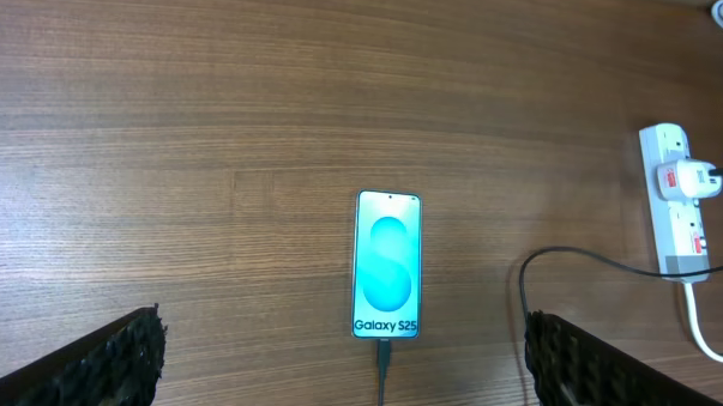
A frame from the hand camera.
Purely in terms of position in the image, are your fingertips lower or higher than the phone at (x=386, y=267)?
Lower.

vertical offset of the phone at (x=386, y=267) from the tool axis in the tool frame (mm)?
Down 168 millimeters.

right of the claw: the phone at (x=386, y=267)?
Yes.

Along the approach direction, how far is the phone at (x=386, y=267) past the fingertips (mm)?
249 millimeters.

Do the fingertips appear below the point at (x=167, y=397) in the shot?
No.

